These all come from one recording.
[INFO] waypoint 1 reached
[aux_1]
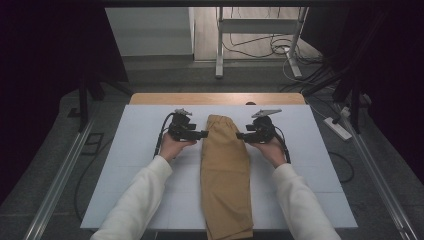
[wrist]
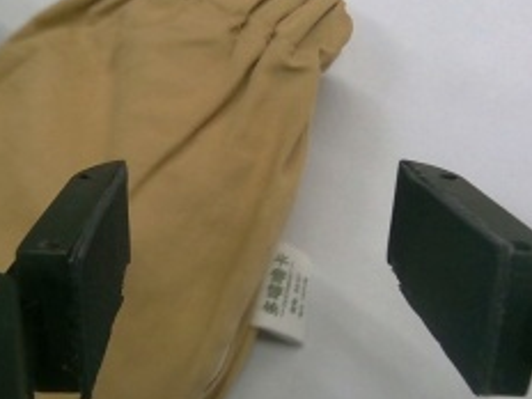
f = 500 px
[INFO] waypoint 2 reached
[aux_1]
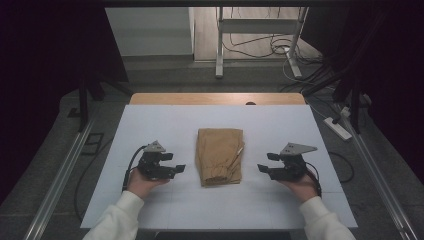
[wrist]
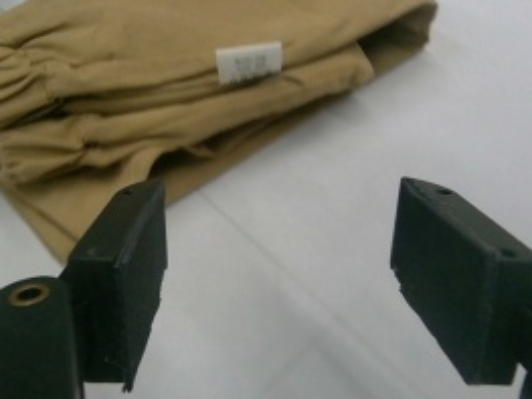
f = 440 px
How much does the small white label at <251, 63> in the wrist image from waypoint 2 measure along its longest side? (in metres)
0.03m
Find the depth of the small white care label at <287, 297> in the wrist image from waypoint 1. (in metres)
0.15m
